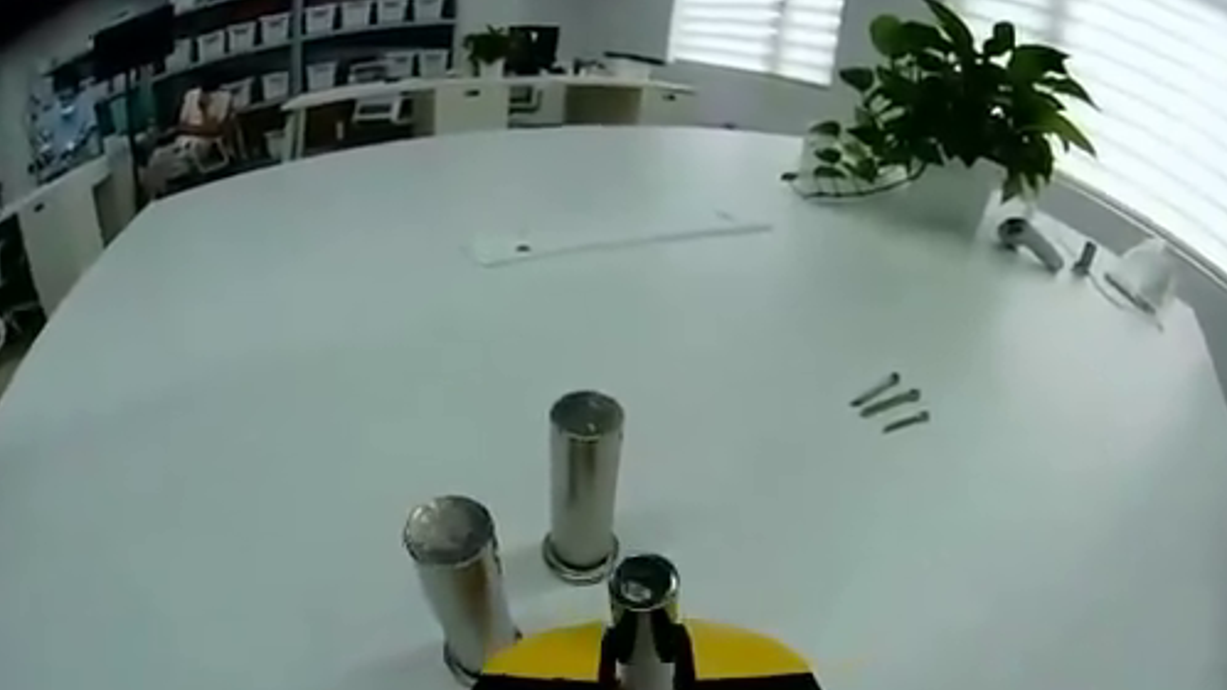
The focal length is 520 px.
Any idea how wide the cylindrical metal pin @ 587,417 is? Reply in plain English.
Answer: The estimated width of the cylindrical metal pin @ 587,417 is 0.7 inches.
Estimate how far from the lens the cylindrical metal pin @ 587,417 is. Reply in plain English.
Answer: Looking through the camera, the cylindrical metal pin @ 587,417 is about 5.4 inches away.
